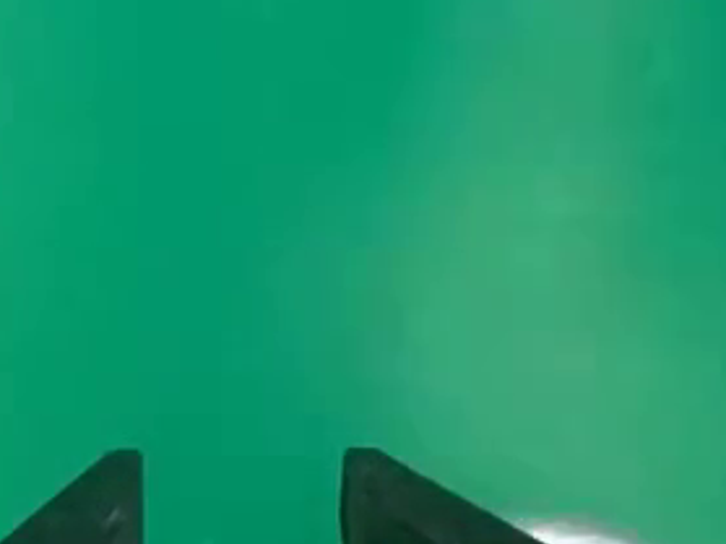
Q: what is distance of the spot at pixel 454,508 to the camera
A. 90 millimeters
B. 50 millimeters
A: A.
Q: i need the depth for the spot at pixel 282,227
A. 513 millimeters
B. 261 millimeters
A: B.
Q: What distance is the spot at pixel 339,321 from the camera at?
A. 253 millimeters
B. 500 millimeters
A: A.
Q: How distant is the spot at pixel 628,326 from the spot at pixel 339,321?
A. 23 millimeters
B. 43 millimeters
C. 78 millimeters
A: C.
